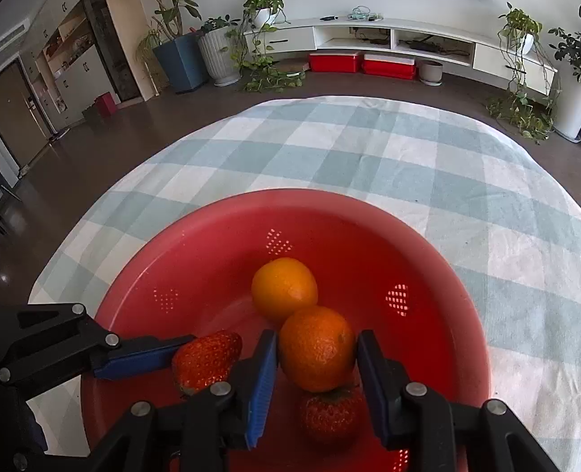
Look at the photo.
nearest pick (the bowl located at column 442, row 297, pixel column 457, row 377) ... pixel column 457, row 377
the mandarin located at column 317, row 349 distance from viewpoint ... 0.104 metres
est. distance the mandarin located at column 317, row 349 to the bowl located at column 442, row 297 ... 0.058 metres
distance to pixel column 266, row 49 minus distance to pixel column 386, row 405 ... 1.521 metres
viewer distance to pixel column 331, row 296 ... 0.160 metres
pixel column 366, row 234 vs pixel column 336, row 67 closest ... pixel column 366, row 234
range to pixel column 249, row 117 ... 0.356 metres
